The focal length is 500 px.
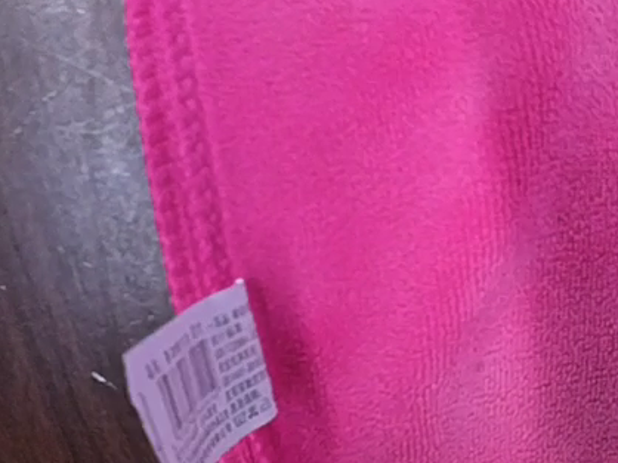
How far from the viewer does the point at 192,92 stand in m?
0.082

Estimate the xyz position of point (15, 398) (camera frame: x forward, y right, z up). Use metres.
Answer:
(0.101, -0.070, -0.039)

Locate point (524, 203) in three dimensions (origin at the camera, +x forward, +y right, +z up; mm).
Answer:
(80, 36, 5)

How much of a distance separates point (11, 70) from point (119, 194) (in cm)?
3.6

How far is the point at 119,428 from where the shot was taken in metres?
0.101

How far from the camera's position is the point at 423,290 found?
8.4cm

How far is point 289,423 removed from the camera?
9.1 centimetres

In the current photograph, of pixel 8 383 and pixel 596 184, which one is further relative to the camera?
pixel 8 383

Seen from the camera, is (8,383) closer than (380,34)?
No

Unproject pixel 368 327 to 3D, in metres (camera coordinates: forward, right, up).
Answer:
(0.087, 0.011, -0.017)

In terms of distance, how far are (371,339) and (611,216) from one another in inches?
1.95

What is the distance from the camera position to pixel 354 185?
8.2 cm

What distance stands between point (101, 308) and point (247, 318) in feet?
0.108

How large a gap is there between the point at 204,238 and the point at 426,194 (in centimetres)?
3.8

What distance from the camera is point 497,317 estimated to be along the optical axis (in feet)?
0.276

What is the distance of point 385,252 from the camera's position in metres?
0.084

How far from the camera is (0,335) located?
0.097 metres

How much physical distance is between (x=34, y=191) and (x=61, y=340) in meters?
0.033

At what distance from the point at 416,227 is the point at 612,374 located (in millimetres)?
52

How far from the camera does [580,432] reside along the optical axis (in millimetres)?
88
